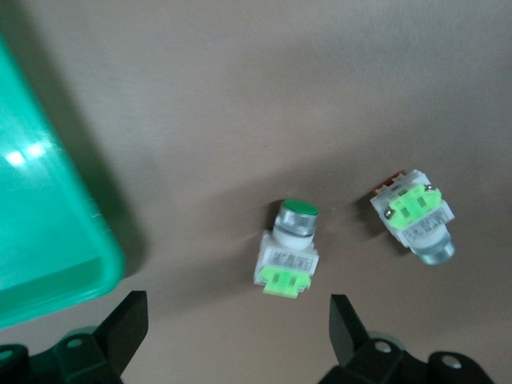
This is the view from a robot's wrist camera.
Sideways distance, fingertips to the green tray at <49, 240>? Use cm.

left: 14.6

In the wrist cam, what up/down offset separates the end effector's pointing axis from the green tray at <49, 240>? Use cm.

up: 2.3

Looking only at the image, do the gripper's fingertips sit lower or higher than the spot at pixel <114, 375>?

higher

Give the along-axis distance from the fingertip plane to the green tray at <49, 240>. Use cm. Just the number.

6.6

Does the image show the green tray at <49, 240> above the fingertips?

yes

